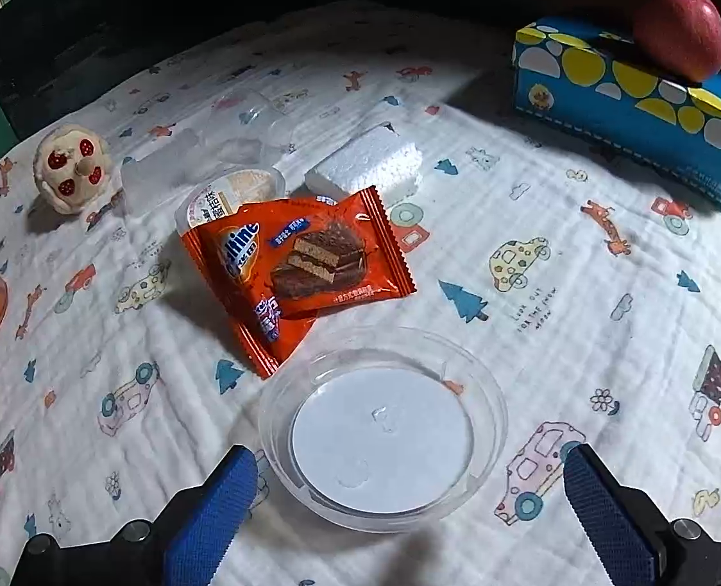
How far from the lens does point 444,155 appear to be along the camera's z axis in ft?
0.905

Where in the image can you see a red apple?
(678,32)

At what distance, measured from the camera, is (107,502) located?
0.511ft

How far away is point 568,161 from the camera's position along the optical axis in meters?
0.263

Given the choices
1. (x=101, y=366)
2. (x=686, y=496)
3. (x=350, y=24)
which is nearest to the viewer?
(x=686, y=496)

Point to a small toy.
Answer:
(72,167)

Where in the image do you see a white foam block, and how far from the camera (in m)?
(367, 163), 0.237 m

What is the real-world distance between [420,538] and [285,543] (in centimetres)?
5.8

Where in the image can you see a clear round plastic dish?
(383, 430)

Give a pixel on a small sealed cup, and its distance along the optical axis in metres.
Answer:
[229, 192], 0.227 metres

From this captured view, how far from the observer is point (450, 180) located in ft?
0.851

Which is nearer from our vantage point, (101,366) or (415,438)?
(415,438)

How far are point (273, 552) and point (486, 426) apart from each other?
0.110m

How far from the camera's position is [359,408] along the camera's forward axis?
0.550 ft

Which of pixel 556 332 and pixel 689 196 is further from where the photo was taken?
pixel 689 196

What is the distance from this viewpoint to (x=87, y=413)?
7.38 inches

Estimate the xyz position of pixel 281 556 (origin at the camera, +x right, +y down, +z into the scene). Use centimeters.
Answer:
(-3.7, 10.9, 13.8)

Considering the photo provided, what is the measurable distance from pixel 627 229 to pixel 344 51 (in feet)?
1.292

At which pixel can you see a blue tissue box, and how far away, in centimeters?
[634,103], 22.0 centimeters

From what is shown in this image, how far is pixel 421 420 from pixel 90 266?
269 millimetres

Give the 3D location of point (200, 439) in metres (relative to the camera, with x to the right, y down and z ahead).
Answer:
(-0.080, 0.069, 0.173)

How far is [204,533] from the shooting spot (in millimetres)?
76

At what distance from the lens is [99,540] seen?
0.144 meters
